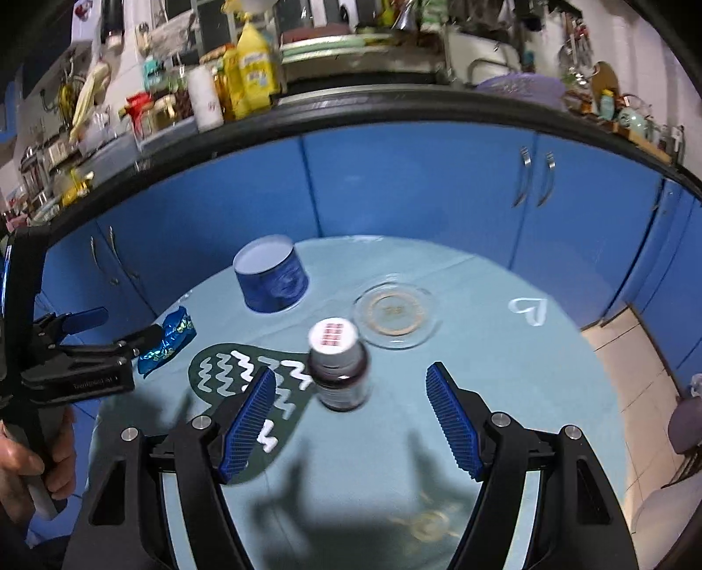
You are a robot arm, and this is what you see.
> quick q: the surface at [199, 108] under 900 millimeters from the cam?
Yes
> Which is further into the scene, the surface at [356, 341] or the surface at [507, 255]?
surface at [507, 255]
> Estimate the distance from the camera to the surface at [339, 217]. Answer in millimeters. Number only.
377
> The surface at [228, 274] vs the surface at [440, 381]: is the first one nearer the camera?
No
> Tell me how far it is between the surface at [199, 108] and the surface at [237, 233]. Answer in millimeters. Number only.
447
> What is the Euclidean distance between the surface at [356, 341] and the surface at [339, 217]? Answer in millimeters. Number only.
260
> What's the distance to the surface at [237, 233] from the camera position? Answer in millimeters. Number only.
363
